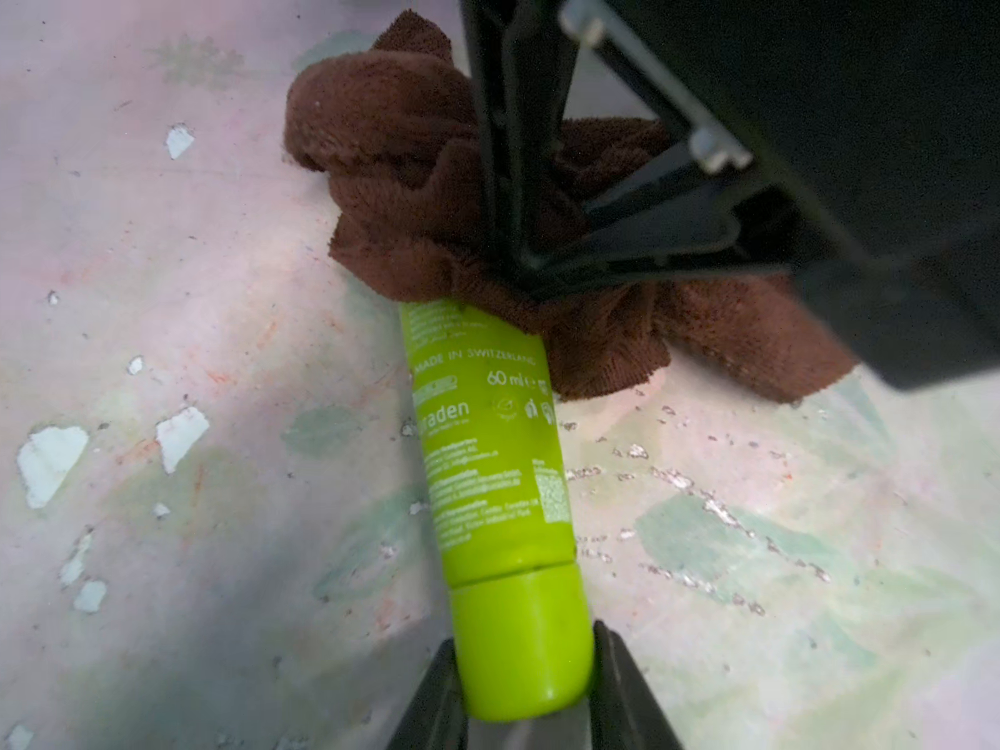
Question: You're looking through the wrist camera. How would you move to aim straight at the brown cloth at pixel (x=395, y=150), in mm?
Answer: 31 mm to the left; 92 mm up

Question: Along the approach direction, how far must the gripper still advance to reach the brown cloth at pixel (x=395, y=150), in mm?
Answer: 48 mm

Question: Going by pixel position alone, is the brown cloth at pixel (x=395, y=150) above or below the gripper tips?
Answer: above

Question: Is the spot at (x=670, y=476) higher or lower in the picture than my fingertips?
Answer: higher

